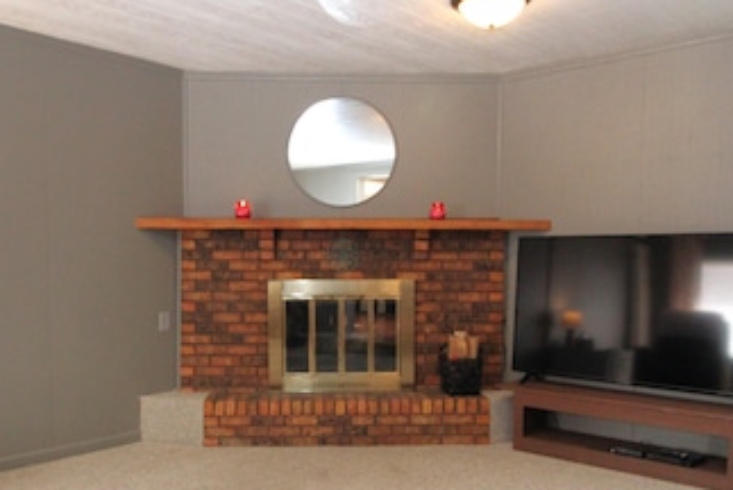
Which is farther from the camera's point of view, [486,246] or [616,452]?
[486,246]

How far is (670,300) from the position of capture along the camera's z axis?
4.18 meters

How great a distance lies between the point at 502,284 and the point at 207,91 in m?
2.39

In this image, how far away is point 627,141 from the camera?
15.5 feet

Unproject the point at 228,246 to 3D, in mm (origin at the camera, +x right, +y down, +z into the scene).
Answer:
(-922, 15, 4805)

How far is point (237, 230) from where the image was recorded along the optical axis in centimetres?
481

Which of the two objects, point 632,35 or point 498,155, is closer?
point 632,35

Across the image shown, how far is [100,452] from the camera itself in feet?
14.1

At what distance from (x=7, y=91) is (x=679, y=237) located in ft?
12.4

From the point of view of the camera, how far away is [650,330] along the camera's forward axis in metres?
4.24

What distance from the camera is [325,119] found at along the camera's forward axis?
507 centimetres

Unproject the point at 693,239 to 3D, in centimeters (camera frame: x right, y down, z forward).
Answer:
(176, -1, 413)

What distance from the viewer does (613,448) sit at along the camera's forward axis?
4.24 metres

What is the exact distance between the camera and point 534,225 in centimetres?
487

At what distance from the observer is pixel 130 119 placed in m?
4.63

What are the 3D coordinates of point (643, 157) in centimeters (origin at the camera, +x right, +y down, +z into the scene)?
(167, -51, 465)

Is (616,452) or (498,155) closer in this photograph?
(616,452)

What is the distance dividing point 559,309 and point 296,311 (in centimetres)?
168

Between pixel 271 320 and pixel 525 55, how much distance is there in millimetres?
2331

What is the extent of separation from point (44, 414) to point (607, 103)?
12.9ft

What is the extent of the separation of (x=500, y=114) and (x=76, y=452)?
11.8ft
